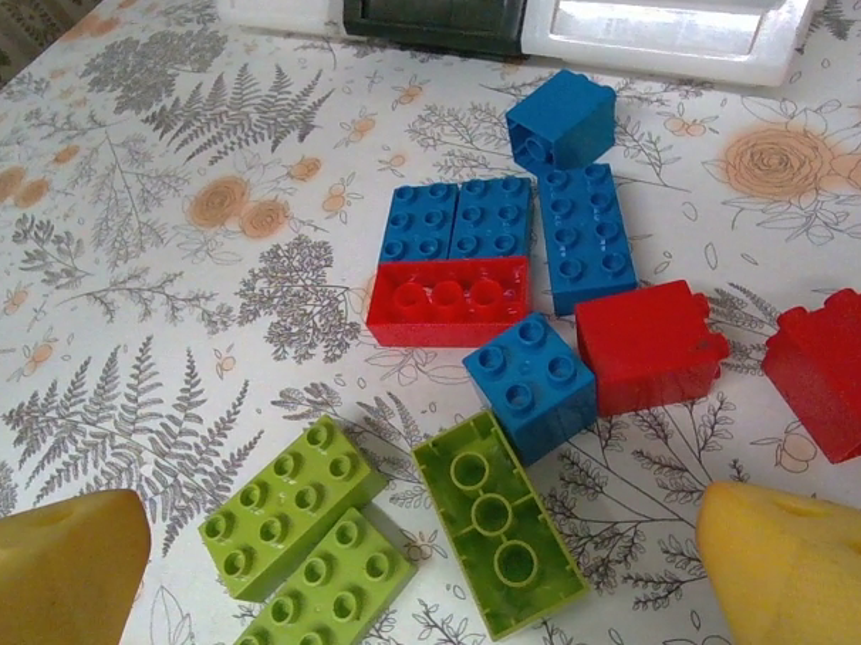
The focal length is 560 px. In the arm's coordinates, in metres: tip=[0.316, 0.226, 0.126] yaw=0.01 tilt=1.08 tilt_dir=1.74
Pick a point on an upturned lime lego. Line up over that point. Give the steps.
Upturned lime lego: at (497, 539)
Where the gripper would land: (508, 592)
Error right in the picture ≈ -0.002 m
Error up in the picture ≈ 0.015 m
Picture right, in the arm's axes = (cos(yaw), sin(yaw)) = (cos(0.01), sin(0.01)) = (1.000, 0.010)
Picture up, in the arm's axes = (-sin(yaw), cos(yaw)) = (-0.010, 1.000)
Move = error right × picture right + error up × picture up = -0.002 × (1.000, 0.010) + 0.015 × (-0.010, 1.000) = (-0.002, 0.015) m
Target = tip + move = (0.316, 0.226) + (-0.002, 0.015) = (0.314, 0.241) m
Length of the move = √((-0.002)² + 0.015²) = 0.015 m
Lined up before moving (within 0.02 m)? 0.015 < 0.02, so yes
